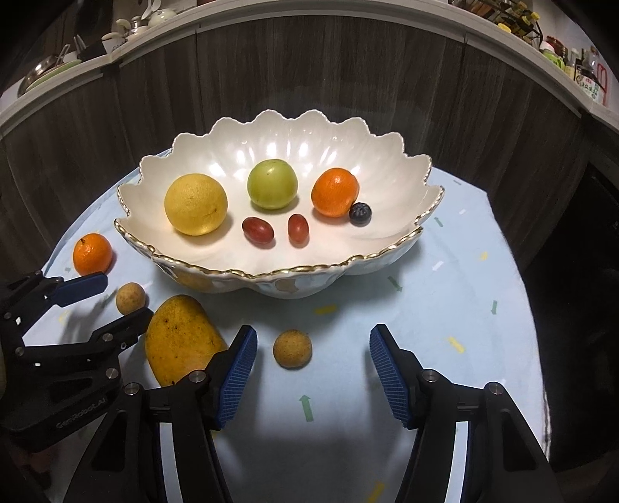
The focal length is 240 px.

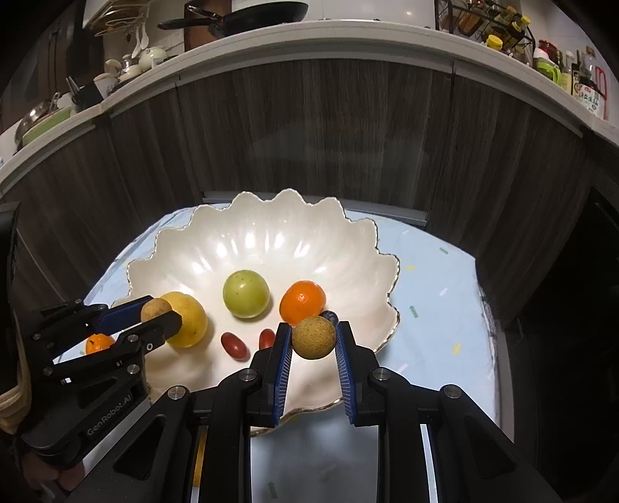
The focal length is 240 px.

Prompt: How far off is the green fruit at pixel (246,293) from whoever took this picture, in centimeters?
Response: Maybe 21.6 cm.

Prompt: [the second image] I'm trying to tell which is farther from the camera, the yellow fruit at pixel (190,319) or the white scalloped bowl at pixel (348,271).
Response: The farther one is the white scalloped bowl.

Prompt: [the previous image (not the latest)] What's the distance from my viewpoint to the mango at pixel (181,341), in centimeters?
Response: It's 10.6 cm away.

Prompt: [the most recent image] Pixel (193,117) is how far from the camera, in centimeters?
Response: 43.2 cm, roughly.

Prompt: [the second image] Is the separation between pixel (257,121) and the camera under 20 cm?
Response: No.

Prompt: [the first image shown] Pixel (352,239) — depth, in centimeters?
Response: Roughly 19.7 cm from the viewpoint.

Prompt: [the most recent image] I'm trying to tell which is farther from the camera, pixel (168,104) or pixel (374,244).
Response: pixel (168,104)

